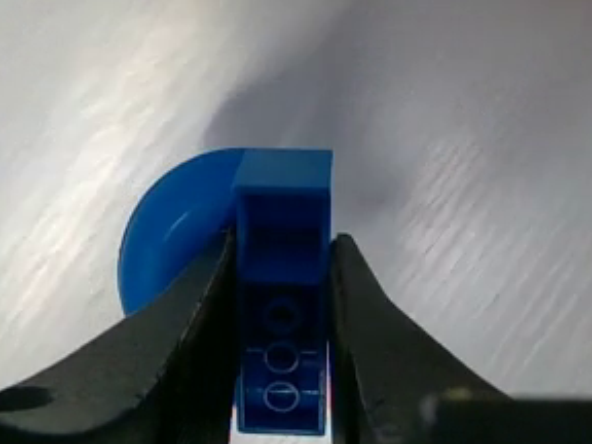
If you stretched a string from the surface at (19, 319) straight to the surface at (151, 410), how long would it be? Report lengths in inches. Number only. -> 5.8
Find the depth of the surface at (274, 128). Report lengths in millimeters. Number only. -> 188
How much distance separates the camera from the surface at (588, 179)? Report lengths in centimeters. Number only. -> 19.0
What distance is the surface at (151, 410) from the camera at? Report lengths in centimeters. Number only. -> 7.3
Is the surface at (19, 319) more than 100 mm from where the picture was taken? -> yes
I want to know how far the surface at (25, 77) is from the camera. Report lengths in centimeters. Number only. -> 18.6
